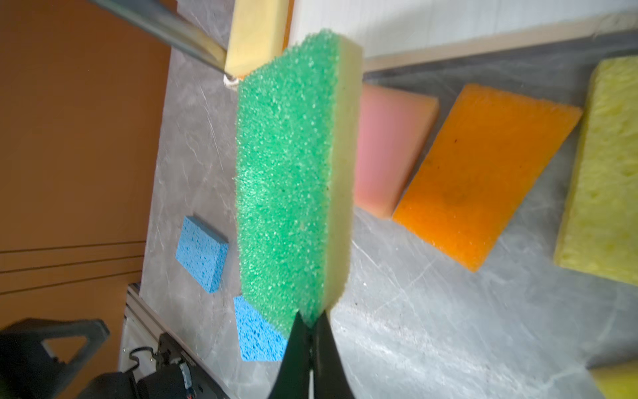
the point at <53, 250>/the green sponge at <286, 172> farther from lens: the point at <53, 250>
the point at <91, 258> camera range: 50.8 cm
the point at <341, 229>-to-point at <381, 33> depth gap: 7.4 cm
distance camera to the point at <160, 156>: 51.6 cm
the point at <162, 61> depth value: 56.0 cm
the point at <381, 33> to the green sponge at <286, 172> straight line: 13.5 cm
